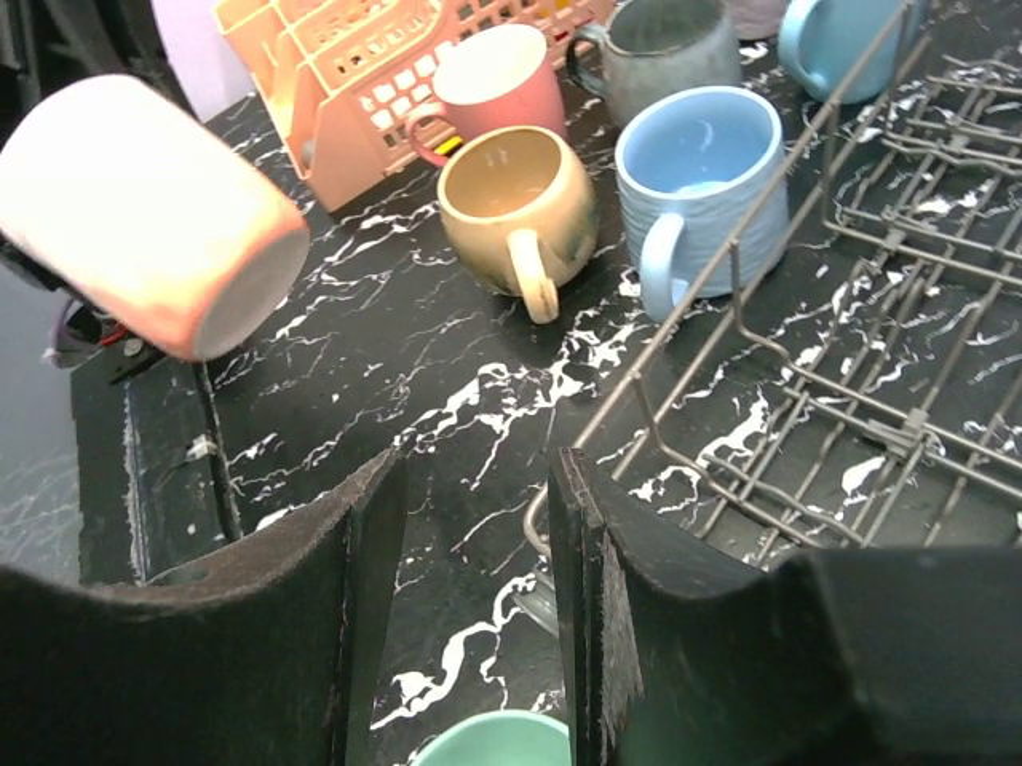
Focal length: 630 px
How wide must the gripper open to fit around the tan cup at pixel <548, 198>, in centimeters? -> I'd say 11.0 centimeters.
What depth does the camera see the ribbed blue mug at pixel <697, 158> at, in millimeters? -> Its depth is about 397 millimeters.
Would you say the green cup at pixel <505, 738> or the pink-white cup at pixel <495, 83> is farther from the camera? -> The pink-white cup.
